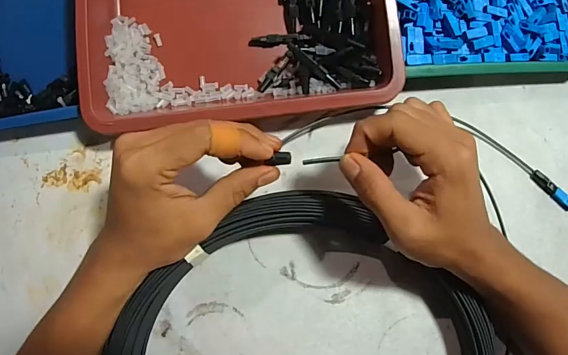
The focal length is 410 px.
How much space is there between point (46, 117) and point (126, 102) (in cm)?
7.8

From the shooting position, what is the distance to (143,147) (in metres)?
0.22

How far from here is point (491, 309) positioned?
0.26 metres

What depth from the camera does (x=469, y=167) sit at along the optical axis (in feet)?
0.73

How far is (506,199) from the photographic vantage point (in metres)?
0.33

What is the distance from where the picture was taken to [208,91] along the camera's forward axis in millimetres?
351

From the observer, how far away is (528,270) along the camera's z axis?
252 mm

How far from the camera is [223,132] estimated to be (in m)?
0.23

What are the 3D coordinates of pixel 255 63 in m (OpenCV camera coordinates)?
(-0.025, -0.100, 0.355)

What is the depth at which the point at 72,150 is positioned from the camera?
1.113 ft

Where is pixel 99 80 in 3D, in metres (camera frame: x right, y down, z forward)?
(-0.156, -0.080, 0.316)

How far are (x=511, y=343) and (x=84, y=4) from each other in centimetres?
44.5

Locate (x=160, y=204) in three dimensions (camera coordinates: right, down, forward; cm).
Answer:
(-7.2, 1.6, 23.1)

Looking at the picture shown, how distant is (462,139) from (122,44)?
0.950 ft

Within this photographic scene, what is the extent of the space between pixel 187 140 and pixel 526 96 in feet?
1.08

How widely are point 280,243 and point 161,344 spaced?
0.407 feet

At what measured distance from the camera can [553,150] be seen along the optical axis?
33.7 centimetres

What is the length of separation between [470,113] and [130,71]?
310 mm
